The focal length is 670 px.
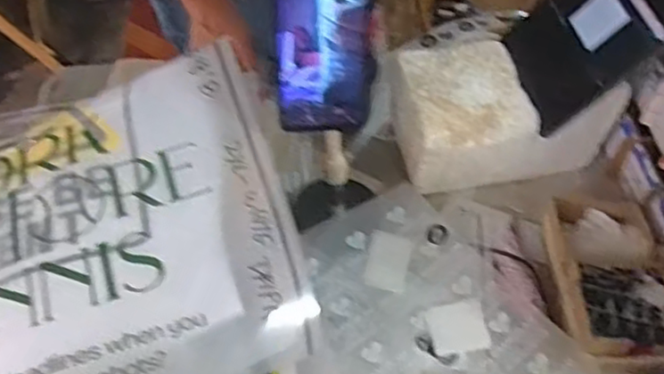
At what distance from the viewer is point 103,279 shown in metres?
0.531

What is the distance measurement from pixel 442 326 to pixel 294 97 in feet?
1.023

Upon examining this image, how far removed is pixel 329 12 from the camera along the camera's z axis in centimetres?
51.4

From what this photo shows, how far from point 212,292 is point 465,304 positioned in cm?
31.4

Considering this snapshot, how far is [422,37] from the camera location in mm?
984

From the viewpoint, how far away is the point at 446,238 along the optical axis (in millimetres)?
769

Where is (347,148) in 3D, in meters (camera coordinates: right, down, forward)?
(0.020, -0.050, 0.866)

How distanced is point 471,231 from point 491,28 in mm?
378

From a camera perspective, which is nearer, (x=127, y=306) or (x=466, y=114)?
(x=127, y=306)

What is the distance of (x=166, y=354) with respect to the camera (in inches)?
19.90

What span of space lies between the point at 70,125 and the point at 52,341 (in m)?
0.204

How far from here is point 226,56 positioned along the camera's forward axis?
633mm

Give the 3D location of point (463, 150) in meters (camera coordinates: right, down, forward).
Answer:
(0.150, -0.042, 0.760)

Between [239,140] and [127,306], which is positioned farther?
[239,140]

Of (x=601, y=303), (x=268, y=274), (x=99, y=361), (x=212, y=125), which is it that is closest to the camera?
(x=99, y=361)

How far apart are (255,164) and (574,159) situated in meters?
0.413

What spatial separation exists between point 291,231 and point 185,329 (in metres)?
0.116

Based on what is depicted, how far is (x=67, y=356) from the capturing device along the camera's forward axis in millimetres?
496

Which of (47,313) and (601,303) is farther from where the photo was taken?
(601,303)

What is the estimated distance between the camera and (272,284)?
54.4 cm

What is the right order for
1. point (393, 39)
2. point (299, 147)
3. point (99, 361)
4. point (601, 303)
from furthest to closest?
point (393, 39)
point (299, 147)
point (601, 303)
point (99, 361)

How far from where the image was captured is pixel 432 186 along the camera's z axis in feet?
2.618

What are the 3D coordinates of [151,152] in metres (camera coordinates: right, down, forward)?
(-0.157, -0.030, 0.592)
